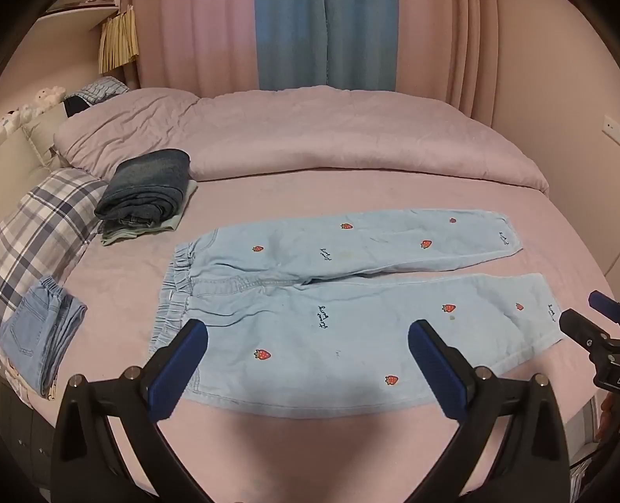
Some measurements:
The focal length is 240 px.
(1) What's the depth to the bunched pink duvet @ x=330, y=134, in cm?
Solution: 58cm
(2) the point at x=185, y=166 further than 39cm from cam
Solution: yes
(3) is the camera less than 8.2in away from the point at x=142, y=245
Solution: no
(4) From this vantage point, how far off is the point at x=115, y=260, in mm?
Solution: 407mm
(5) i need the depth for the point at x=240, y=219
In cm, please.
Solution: 48cm
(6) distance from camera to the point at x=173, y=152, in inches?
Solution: 20in
